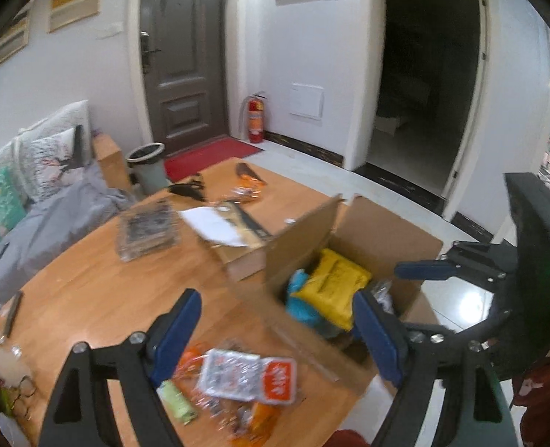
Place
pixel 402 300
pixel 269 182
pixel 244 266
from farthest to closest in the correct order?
pixel 269 182 > pixel 244 266 > pixel 402 300

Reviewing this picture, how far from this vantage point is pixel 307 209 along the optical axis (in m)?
0.56

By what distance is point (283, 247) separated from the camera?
24.2 centimetres

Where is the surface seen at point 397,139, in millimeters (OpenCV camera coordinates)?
(1639, -1141, 2585)

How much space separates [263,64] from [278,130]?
0.69 m

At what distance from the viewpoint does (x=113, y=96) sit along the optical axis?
1.11 metres

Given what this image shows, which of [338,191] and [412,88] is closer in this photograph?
[338,191]

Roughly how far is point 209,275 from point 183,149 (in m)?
2.01

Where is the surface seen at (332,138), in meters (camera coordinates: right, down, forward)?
(0.474, -0.711, 1.760)

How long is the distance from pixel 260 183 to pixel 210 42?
198.9 cm

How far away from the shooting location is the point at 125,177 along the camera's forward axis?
0.89 metres

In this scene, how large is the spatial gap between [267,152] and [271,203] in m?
1.56

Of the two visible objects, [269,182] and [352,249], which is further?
[269,182]

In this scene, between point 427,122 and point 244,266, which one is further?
point 427,122

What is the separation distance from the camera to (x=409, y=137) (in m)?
2.62

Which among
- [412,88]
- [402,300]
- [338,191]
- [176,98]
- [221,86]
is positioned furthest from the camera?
[412,88]

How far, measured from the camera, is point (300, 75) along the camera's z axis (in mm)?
1596

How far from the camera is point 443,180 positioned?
1.75 m

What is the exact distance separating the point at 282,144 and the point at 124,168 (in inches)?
62.64

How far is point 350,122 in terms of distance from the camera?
1.57 metres

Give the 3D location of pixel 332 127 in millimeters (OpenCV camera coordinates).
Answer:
(468, -792, 1699)

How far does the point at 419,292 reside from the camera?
0.25m

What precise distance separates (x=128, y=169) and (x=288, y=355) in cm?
167.7
